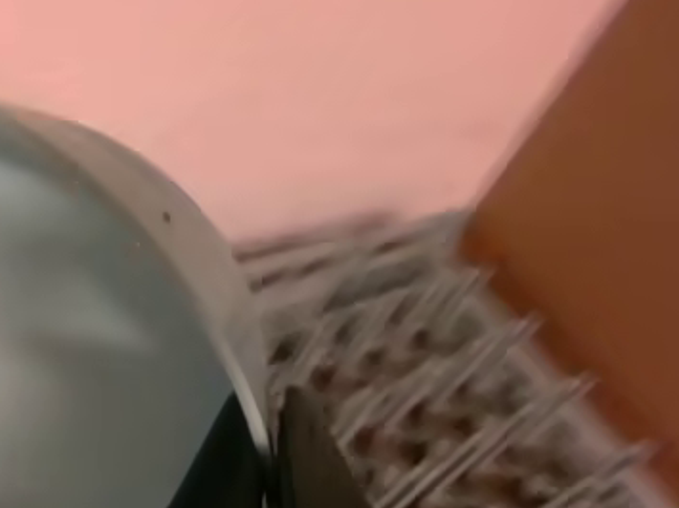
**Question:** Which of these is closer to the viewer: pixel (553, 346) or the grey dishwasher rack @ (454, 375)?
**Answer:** The grey dishwasher rack @ (454, 375).

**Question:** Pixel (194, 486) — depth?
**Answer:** 2.6 inches.

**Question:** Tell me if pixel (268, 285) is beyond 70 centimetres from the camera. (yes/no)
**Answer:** No.

